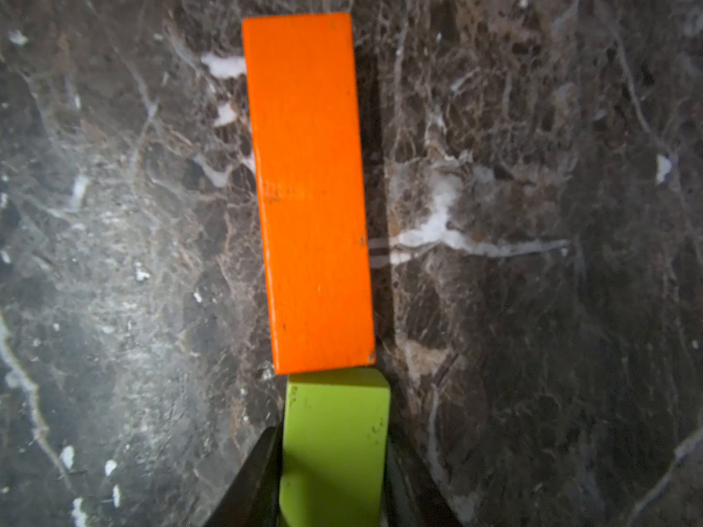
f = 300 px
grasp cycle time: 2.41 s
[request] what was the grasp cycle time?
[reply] The grasp cycle time was 2.41 s.
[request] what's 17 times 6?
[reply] 17 times 6 is 102.
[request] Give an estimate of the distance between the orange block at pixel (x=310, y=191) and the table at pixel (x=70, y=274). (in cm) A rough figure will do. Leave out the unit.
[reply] 8
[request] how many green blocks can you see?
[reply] There is one green block.
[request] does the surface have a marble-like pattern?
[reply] Yes, it does.
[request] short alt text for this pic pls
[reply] Two painted blocks on dark veined stone
